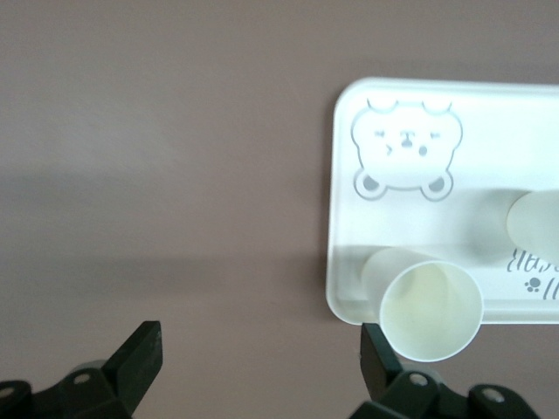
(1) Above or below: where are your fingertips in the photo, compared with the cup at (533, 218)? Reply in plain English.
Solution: In the photo, the fingertips are below the cup at (533, 218).
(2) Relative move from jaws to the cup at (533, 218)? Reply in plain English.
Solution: Roughly 22.3 centimeters right, 4.7 centimeters up and 12.6 centimeters forward.
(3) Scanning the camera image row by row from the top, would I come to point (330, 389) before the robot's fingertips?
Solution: No.
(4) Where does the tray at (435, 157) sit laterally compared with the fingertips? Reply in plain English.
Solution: Approximately 15.0 centimeters right.
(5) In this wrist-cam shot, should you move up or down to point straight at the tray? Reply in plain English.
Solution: Go up.
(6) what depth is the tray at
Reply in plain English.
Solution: Looks like 30.8 centimeters.
